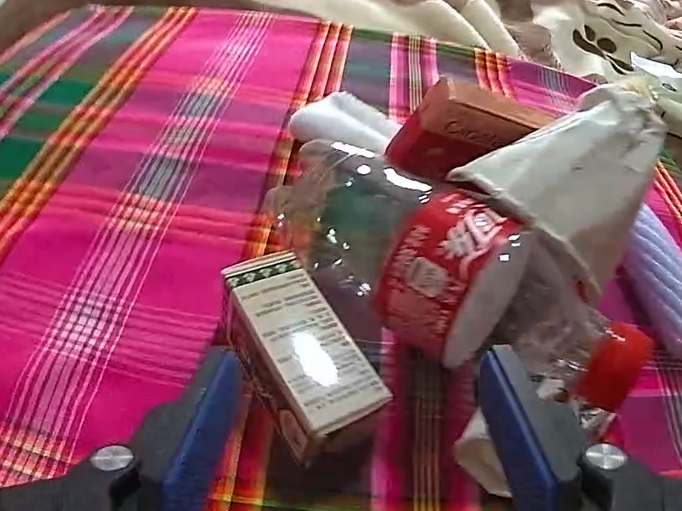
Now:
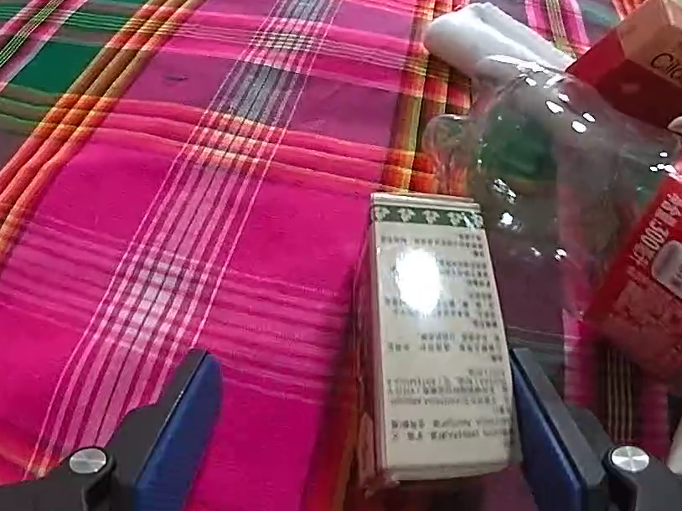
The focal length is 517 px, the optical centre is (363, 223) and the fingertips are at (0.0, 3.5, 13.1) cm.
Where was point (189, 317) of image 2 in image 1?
[108, 334]
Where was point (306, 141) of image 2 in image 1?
[194, 213]
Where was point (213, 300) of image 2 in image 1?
[125, 323]
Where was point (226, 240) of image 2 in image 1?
[134, 283]
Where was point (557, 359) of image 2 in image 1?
[376, 359]
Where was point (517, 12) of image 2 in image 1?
[378, 94]
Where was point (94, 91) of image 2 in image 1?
[40, 178]
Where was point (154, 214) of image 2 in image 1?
[85, 268]
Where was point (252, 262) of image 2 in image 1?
[152, 298]
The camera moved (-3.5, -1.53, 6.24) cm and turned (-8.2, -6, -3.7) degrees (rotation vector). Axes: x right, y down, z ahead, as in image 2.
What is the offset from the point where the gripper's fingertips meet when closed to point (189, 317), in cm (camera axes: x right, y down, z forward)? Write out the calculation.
In image 1: (108, 334)
Lens distortion: too large to triangulate
Depth by eye ≈ 13.8 cm
Right of the camera ≈ -4.9 cm
Down from the camera ≈ 2.6 cm
From the fingertips = (right, down, depth) - fingertips = (-4.9, 2.6, 13.8) - (0.0, 3.5, 13.1) = (-4.9, -0.9, 0.7) cm
Would closing now pinch that exact spot? maybe
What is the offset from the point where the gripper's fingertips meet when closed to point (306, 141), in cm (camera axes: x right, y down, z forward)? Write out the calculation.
In image 1: (194, 213)
Lens distortion: too large to triangulate
Depth by eye ≈ 18.6 cm
Right of the camera = (x - centre x) * depth / focal length = (306 - 363) * 18.6 / 517 = -2.1 cm
Down from the camera = (y - centre y) * depth / focal length = (141 - 223) * 18.6 / 517 = -3.0 cm
From the fingertips = (right, down, depth) - fingertips = (-2.1, -3.0, 18.6) - (0.0, 3.5, 13.1) = (-2.1, -6.5, 5.5) cm
Would closing now pinch that exact spot? no
